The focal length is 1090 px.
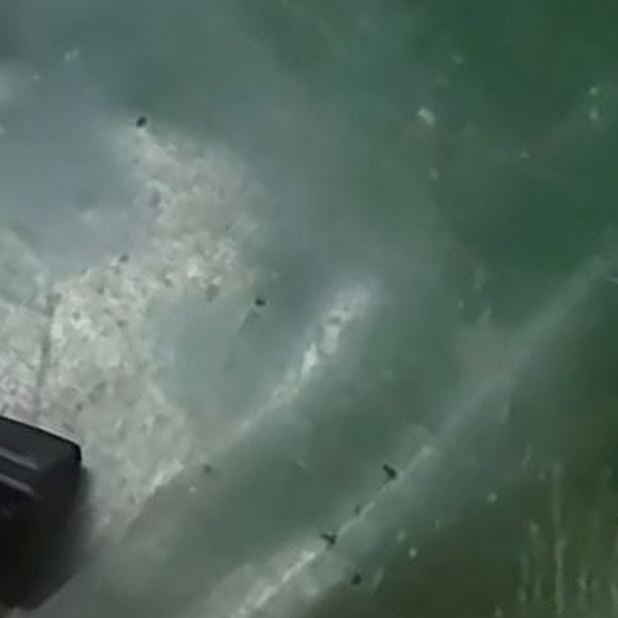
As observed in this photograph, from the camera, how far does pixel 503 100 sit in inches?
11.70

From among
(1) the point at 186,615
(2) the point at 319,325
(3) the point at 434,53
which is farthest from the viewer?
(3) the point at 434,53

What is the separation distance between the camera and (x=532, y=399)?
0.264m

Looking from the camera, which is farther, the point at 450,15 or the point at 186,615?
the point at 450,15

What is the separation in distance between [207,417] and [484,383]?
67 millimetres

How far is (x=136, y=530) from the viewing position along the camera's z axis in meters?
0.254

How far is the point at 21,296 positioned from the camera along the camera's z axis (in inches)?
10.60

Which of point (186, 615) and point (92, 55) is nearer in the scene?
point (186, 615)

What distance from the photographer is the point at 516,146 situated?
0.960ft

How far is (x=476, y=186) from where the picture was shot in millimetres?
287

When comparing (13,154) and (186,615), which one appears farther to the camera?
(13,154)

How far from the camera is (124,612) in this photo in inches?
9.72

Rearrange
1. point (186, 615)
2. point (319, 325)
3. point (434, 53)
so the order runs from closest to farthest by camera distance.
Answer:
1. point (186, 615)
2. point (319, 325)
3. point (434, 53)

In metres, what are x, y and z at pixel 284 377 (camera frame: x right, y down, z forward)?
(-0.006, 0.016, 0.267)

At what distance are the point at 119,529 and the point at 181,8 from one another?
5.60 inches

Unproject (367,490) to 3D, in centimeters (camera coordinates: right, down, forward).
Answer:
(1.3, 4.1, 25.5)

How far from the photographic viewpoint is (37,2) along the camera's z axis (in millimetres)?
298

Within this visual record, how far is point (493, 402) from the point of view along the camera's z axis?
263 mm

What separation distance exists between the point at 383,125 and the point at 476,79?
0.099ft

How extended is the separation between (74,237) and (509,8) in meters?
0.138

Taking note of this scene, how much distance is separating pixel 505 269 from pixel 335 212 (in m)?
0.045

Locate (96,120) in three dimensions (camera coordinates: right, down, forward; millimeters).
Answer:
(-57, -51, 288)

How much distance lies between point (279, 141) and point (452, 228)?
51 millimetres
